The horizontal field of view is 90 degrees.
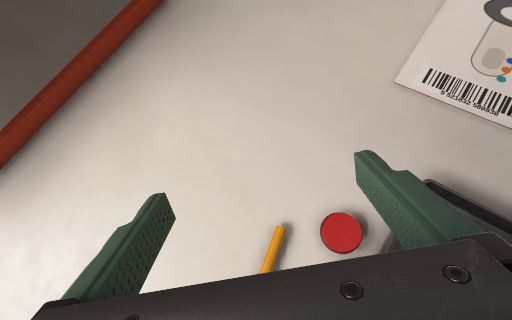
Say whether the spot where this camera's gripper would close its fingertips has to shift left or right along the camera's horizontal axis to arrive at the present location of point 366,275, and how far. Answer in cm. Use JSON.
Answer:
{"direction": "right", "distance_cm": 2.2}

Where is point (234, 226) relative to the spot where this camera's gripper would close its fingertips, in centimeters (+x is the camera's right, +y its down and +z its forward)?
(-3.4, 8.4, 23.6)

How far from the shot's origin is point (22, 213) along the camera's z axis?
46.1 cm

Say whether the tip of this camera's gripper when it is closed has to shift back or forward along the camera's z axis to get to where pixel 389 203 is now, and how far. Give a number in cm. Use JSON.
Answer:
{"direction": "back", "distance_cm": 4.7}

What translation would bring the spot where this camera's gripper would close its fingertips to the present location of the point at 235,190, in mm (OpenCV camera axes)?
(-35, 32, 256)

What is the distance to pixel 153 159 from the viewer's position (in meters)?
0.455

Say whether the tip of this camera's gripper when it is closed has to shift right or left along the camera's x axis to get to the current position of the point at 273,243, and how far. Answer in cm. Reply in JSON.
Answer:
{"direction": "right", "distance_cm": 2.2}

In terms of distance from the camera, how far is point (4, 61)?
2.893 ft

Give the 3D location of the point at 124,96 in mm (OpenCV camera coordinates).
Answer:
(-266, -129, 520)

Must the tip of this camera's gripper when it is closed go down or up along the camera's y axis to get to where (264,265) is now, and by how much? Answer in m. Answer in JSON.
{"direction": "down", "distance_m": 0.126}

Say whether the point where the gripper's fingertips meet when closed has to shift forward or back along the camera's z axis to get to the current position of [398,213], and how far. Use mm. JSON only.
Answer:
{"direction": "back", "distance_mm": 54}

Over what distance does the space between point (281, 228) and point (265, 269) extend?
58 mm

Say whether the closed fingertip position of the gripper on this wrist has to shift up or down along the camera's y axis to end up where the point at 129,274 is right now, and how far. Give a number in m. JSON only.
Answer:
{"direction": "down", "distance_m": 0.032}

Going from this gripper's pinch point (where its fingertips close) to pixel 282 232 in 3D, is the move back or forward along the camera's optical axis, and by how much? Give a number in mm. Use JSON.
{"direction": "forward", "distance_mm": 207}

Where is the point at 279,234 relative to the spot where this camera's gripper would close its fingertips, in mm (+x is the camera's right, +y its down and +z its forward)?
(31, 87, 205)

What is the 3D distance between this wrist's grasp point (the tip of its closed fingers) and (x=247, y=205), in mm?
250

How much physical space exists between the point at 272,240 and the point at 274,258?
0.024 meters

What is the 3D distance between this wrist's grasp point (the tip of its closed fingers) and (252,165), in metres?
0.267

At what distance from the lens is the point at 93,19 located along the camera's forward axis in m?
1.036
